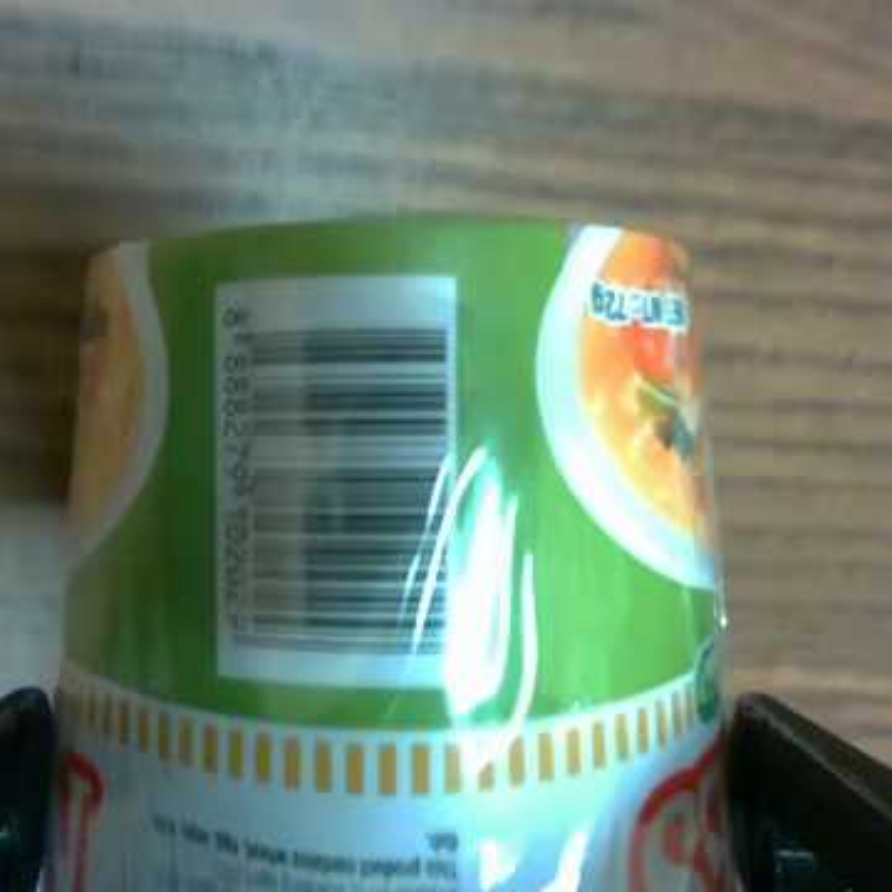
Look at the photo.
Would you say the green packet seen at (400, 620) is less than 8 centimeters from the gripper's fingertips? yes
